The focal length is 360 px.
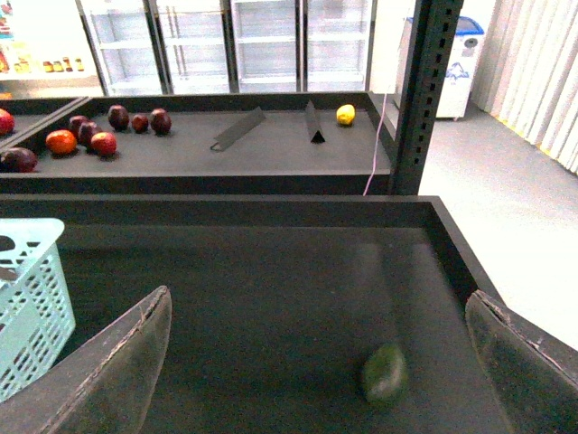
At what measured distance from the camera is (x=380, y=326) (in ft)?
1.90

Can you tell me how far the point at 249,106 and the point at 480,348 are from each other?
1.48 m

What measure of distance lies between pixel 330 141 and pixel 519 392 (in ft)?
3.80

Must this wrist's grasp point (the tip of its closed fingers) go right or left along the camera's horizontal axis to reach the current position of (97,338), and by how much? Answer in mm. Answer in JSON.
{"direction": "left", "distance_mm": 48}

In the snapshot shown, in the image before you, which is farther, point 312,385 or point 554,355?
point 312,385

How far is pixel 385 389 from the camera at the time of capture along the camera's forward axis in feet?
1.50

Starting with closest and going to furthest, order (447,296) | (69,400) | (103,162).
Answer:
1. (69,400)
2. (447,296)
3. (103,162)

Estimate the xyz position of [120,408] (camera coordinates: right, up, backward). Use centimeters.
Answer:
(-3.5, -3.9, -7.4)

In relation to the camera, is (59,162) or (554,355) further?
(59,162)

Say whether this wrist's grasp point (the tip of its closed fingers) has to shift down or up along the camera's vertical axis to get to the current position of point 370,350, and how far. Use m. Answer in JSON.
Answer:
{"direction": "down", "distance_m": 0.170}

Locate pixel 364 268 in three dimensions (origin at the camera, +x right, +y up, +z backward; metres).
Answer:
(0.147, -0.091, -0.704)

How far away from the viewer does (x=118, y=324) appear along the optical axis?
80 millimetres

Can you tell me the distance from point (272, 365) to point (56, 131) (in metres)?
1.15

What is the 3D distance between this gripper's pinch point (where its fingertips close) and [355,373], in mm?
454

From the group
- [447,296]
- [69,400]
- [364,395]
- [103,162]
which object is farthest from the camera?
[103,162]

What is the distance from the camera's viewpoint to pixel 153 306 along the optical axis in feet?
0.28

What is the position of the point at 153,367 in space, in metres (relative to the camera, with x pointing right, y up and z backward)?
(-0.033, -0.036, -0.087)

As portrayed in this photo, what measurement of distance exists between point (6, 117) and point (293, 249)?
1233 mm

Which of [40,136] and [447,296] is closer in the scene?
[447,296]

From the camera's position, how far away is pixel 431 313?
60.3cm

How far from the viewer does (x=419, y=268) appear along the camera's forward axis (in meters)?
0.70

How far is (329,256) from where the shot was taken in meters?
0.73

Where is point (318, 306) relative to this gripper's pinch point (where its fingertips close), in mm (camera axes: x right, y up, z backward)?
(42, -125, -520)

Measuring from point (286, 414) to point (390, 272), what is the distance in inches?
13.39

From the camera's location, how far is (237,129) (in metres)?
1.26

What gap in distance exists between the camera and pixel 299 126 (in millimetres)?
1326

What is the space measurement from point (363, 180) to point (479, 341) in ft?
2.60
